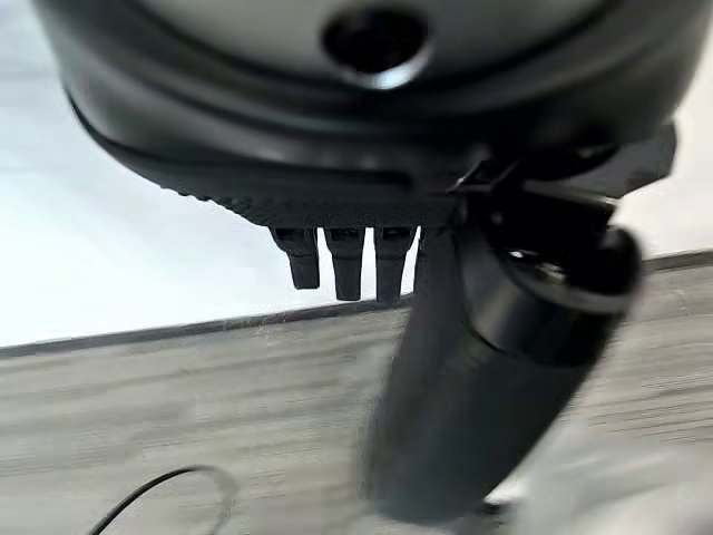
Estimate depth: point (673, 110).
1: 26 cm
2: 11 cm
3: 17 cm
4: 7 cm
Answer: 4
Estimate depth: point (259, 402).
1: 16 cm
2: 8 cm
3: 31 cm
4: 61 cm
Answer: 4
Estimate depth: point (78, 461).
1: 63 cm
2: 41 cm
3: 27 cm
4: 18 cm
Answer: 1
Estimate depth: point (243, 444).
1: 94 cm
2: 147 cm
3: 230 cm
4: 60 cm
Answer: 4
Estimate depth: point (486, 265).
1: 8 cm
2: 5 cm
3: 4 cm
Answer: 2
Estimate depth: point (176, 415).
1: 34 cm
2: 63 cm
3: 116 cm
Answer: 2
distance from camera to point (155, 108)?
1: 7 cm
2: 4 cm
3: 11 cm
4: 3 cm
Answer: 2
